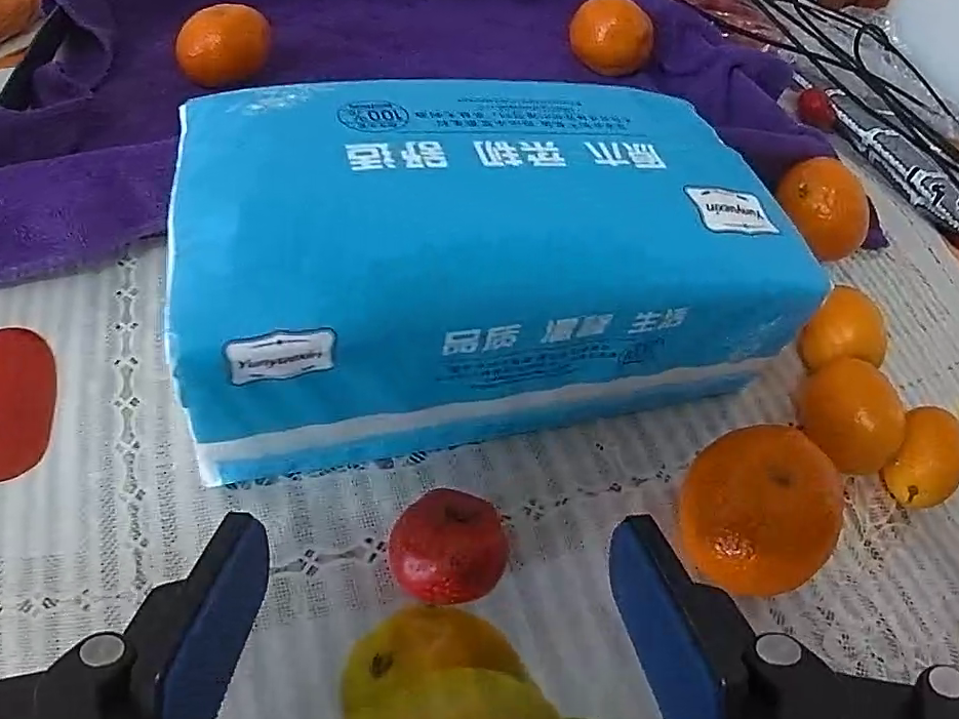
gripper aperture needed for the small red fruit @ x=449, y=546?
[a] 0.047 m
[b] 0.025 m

b

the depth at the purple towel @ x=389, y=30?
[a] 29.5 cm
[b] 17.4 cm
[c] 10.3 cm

a

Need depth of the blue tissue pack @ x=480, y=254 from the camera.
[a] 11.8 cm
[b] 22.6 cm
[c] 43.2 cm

a

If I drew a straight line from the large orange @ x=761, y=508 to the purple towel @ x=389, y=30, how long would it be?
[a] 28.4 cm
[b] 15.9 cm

a

